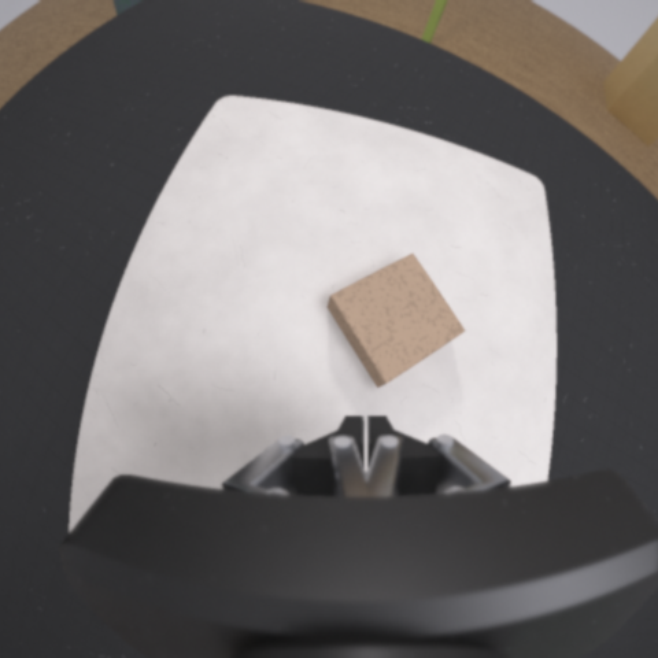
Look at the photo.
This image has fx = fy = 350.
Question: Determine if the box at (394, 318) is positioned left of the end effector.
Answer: No

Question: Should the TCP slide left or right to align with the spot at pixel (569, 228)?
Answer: right

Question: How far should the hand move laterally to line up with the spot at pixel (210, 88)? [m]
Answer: 0.163 left

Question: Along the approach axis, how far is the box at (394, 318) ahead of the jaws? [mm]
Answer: 117

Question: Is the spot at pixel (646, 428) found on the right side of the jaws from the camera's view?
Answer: Yes

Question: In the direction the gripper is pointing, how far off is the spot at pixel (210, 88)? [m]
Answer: 0.252

